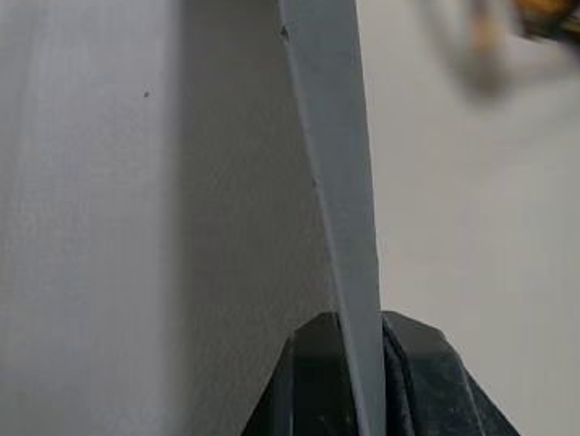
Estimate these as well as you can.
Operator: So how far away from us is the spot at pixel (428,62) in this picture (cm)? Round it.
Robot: Somewhere near 14cm.
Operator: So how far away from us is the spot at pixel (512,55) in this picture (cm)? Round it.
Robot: Somewhere near 14cm.
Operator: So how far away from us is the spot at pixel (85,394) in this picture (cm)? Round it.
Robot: Somewhere near 10cm.
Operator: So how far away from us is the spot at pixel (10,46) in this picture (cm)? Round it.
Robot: Somewhere near 13cm.
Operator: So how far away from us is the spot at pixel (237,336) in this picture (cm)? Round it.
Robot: Somewhere near 10cm.
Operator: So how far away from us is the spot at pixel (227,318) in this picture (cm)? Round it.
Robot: Somewhere near 10cm.
